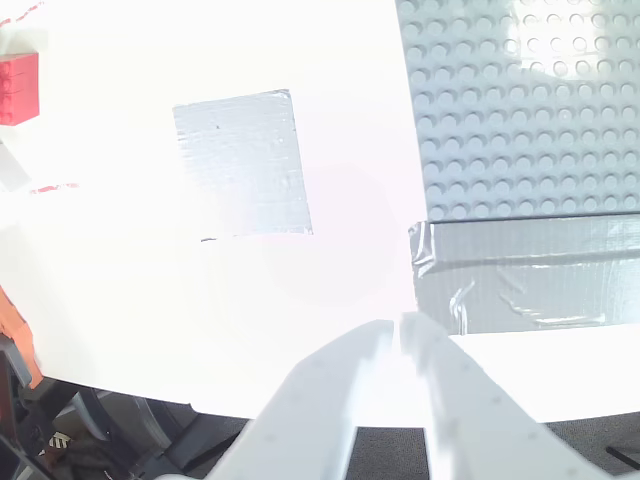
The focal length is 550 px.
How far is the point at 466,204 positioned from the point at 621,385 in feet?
0.374

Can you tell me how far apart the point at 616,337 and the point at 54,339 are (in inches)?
12.21

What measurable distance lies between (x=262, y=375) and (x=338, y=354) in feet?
0.525

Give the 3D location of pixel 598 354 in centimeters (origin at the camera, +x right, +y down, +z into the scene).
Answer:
(10.5, 5.7, 20.2)

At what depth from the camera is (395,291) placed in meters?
0.214

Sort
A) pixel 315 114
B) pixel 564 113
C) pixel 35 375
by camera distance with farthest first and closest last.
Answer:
pixel 35 375
pixel 315 114
pixel 564 113

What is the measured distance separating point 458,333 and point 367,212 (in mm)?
62

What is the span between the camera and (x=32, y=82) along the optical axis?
20.9 cm

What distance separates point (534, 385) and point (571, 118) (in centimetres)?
11.7

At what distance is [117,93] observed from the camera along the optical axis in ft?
0.683

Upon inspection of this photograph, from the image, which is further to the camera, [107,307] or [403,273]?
[107,307]

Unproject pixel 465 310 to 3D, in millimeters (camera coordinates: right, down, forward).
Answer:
(45, 36, 210)

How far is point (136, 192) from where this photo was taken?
0.739ft

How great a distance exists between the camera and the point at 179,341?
0.254 meters

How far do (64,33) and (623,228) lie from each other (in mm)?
249

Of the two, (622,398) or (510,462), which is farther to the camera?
(622,398)

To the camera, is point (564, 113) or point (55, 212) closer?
point (564, 113)

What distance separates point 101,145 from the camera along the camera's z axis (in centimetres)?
22.0

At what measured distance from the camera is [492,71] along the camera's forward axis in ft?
0.557

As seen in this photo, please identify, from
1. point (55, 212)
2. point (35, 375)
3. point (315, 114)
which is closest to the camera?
point (315, 114)

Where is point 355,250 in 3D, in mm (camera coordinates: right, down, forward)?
(2, 12, 211)

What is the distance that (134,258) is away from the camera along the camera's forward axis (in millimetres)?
240

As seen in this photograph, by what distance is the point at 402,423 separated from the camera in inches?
9.56
